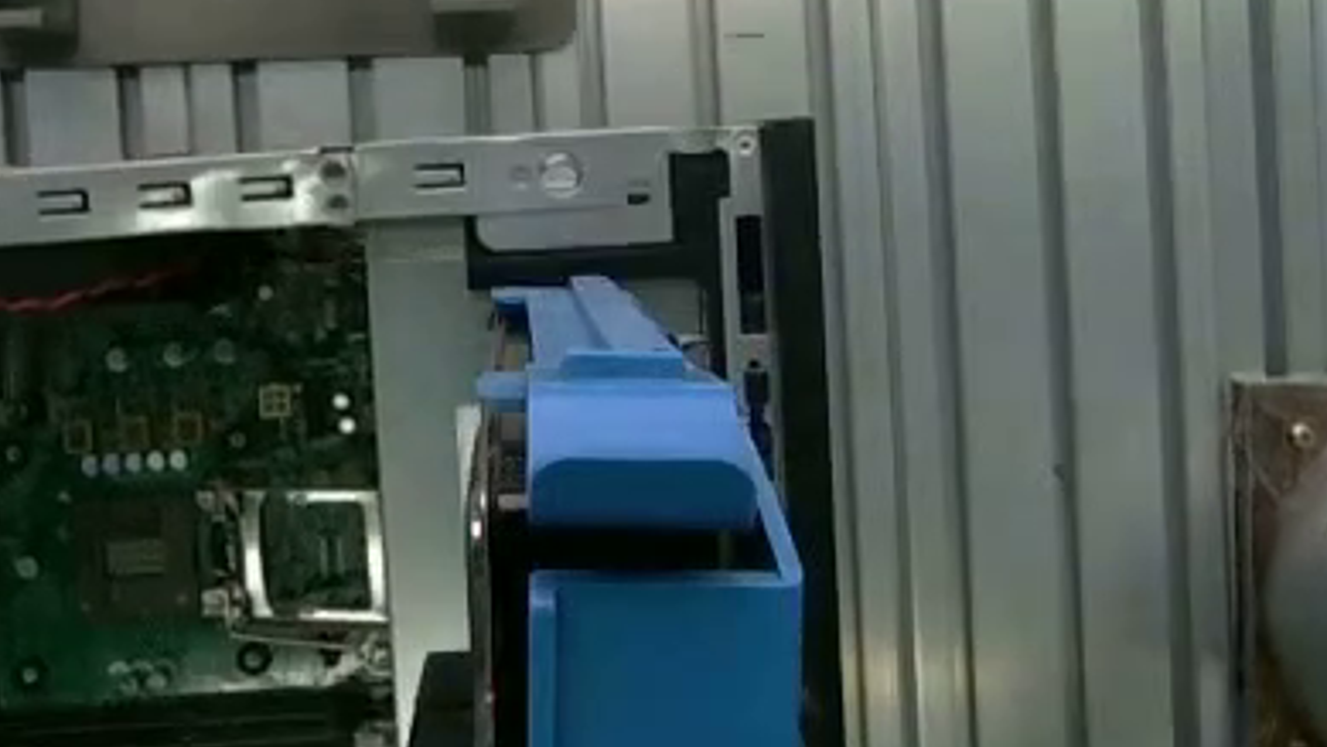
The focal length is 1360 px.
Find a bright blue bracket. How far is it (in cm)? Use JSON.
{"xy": [660, 673], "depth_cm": 10.5}
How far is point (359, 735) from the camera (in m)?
0.441
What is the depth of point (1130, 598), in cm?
48.1
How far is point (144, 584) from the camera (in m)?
0.450
